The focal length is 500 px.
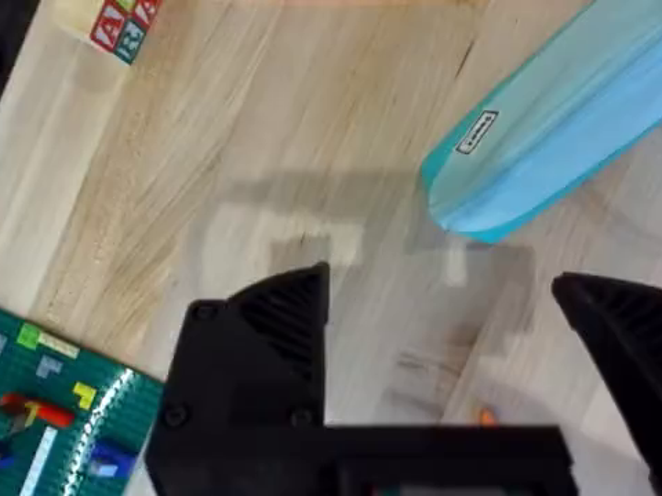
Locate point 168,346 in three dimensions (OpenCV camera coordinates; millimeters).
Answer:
(-122, 74, 378)

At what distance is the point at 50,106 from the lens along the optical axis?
0.392 m

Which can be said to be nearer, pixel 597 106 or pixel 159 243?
pixel 597 106

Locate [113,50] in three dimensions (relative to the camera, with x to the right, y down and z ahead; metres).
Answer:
(-0.154, -0.140, 0.359)

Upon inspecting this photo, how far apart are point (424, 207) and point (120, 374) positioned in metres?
0.259

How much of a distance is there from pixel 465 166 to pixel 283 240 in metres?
0.141

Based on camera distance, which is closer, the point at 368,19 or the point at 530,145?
the point at 530,145

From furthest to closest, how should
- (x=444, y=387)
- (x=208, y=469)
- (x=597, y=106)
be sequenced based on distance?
1. (x=444, y=387)
2. (x=597, y=106)
3. (x=208, y=469)

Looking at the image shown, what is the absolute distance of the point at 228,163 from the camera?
1.247ft

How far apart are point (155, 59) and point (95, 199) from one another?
0.116 meters

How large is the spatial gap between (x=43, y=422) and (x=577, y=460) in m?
0.392

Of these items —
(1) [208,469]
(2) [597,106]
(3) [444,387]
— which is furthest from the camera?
(3) [444,387]

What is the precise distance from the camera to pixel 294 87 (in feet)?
1.243

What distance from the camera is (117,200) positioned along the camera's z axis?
1.265 feet

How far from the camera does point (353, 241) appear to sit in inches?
14.59

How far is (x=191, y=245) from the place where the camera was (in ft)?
1.246

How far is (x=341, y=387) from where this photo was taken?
366 mm

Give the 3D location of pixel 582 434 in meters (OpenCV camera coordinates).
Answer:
(0.177, 0.131, 0.353)

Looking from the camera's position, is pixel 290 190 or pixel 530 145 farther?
pixel 290 190

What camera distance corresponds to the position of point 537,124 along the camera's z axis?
0.282 meters

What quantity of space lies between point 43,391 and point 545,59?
0.423 meters

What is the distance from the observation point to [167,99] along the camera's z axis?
0.385 metres

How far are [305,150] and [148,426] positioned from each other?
0.777ft
